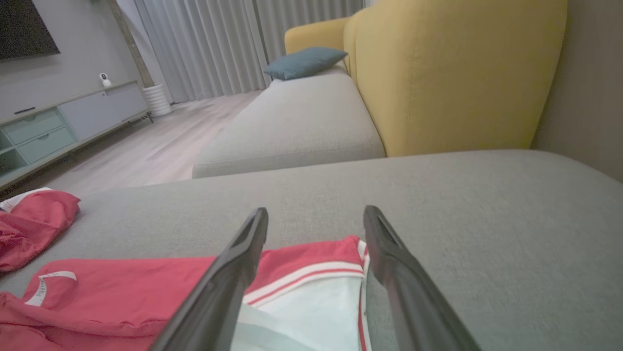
Determine the distance from pixel 530,57 to pixel 213,40. [metres] Roughly is fine.
=> 3.9
How much distance separates the camera from pixel 213,40? [metres] Roughly is fine.
=> 3.3
What's the front-to-back distance from pixel 285,313 to pixel 245,81, relative to the camera? [metres] Roughly is fine.
=> 3.4
Of the two, pixel 530,57 and pixel 337,56, which one is farther back?
=> pixel 337,56
Quick one: depth of pixel 565,122? [metres] Roughly is fine.
=> 0.4
How far away from the viewer does pixel 179,119 sit? [metres] Roughly is fine.
=> 2.8
What's the straight distance from pixel 565,122 over to pixel 179,119? [metres] Roughly is fine.
=> 3.2
